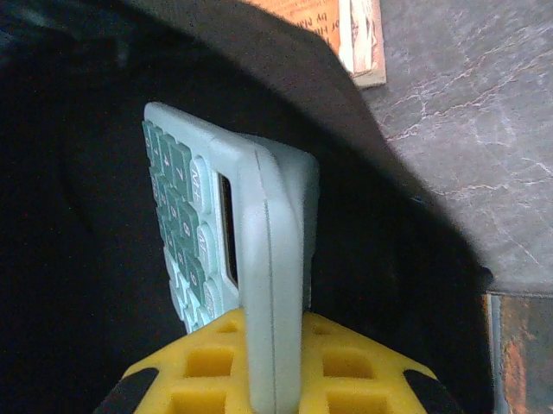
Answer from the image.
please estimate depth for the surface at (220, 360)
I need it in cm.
About 7.0 centimeters from the camera.
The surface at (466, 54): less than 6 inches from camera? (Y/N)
N
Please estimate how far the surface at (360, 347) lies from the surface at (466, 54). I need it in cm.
The distance is about 20.1 centimeters.
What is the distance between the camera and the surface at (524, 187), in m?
The depth is 0.189 meters.
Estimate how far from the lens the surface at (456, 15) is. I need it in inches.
Its depth is about 8.0 inches.
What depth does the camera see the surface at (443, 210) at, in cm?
Estimated at 20.6 centimeters.
